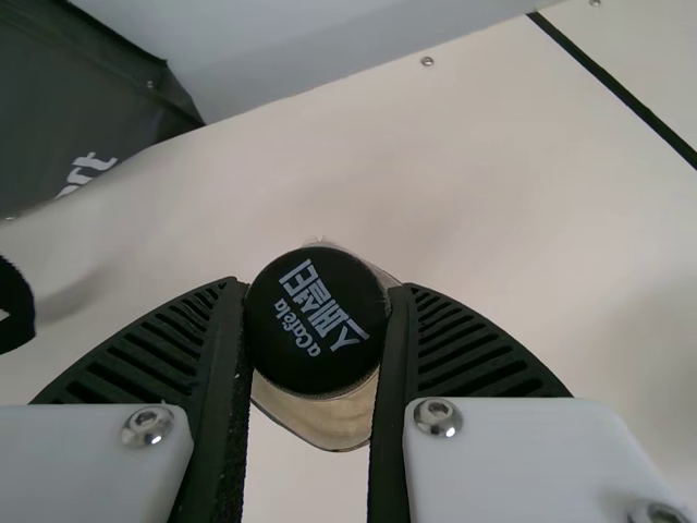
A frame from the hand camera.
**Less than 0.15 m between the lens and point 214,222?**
No

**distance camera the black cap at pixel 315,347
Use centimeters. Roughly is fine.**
11 cm

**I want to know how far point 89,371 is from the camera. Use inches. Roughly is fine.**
3 in

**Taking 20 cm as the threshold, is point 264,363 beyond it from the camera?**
No

